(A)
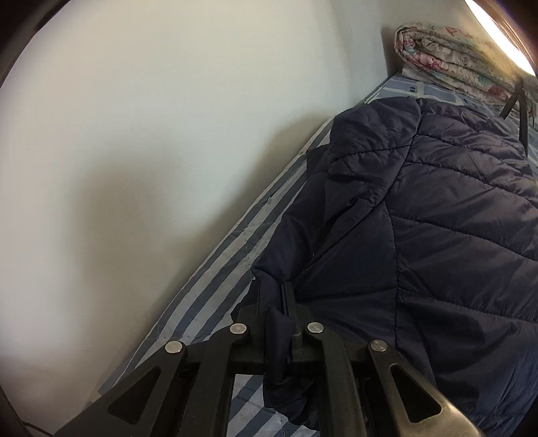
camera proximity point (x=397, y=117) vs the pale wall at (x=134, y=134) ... the pale wall at (x=134, y=134)
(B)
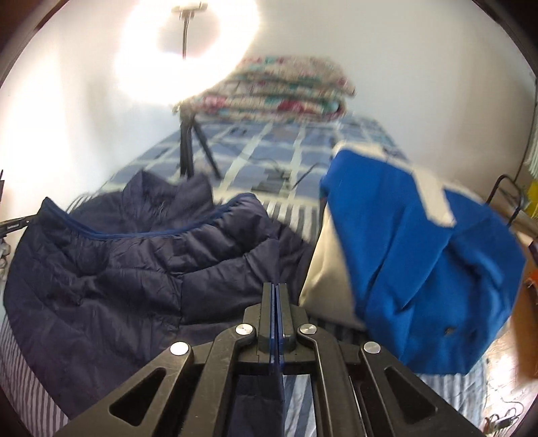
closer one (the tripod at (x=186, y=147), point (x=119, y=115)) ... the tripod at (x=186, y=147)
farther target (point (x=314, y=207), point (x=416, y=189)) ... point (x=314, y=207)
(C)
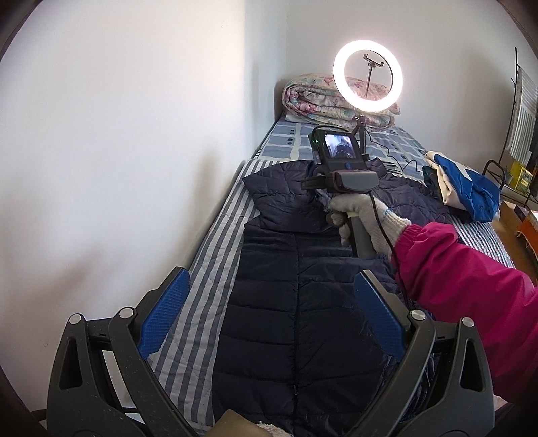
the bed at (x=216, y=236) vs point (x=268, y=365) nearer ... point (x=268, y=365)
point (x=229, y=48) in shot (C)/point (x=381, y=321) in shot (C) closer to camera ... point (x=381, y=321) in shot (C)
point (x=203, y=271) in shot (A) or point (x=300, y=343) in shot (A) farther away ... point (x=203, y=271) in shot (A)
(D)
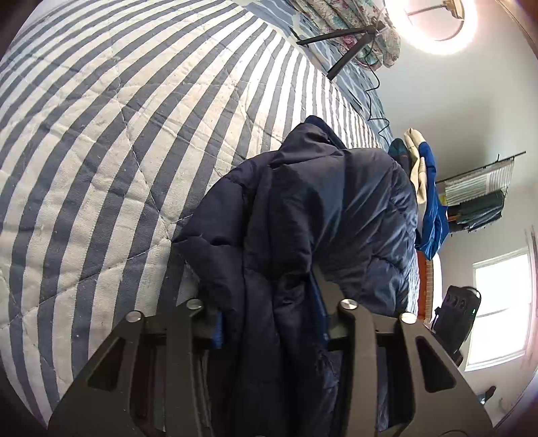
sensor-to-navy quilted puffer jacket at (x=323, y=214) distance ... 11.2 cm
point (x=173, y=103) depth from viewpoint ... 13.2 cm
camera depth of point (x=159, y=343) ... 6.1 cm
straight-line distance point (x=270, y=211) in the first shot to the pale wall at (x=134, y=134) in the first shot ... 15.4 cm
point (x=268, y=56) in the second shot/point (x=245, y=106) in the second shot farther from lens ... point (x=245, y=106) in the second shot
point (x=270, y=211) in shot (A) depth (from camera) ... 21.6 cm
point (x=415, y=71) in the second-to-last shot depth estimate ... 109.5 cm
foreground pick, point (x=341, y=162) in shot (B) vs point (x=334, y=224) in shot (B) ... point (x=334, y=224) in shot (B)
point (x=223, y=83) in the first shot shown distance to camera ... 17.5 cm
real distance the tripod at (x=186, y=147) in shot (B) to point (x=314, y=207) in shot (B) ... 27.4 cm
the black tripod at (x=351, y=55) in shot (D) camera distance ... 33.0 cm
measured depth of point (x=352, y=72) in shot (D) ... 70.8 cm
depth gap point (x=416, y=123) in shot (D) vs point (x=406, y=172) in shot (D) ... 95.3 cm
